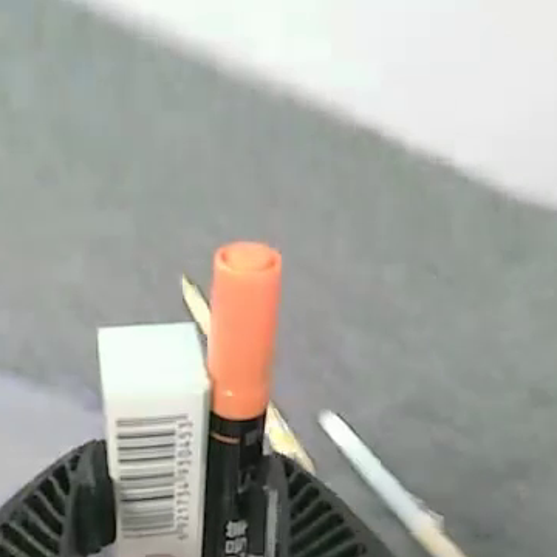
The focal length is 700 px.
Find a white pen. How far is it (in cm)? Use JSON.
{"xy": [410, 514], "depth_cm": 39.0}
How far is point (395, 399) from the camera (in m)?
0.42
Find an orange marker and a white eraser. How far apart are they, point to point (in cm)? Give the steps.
Orange marker: at (237, 344), depth ≈ 11.1 cm
White eraser: at (153, 437), depth ≈ 11.9 cm
Difference across the image ≈ 2.1 cm
Depth difference = 11.9 − 11.1 = 0.8 cm
Total distance = √(difference across the image² + depth difference²) = √(2.1² + 0.8²) = 2.2 cm
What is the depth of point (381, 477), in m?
0.40
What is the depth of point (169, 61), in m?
0.53
